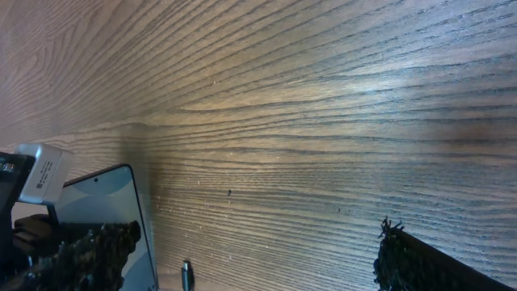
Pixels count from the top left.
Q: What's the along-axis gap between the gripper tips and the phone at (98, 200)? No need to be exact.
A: 0.11 m
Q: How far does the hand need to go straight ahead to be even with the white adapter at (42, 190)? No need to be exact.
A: 0.08 m
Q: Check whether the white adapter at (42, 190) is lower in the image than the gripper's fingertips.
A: No
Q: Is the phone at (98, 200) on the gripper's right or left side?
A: Left
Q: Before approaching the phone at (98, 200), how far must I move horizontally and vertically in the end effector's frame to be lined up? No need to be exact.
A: Left 0.14 m; down 0.07 m
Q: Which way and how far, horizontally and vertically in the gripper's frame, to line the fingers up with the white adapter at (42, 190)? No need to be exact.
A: Left 0.16 m; down 0.04 m
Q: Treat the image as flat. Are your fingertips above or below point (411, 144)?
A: Below
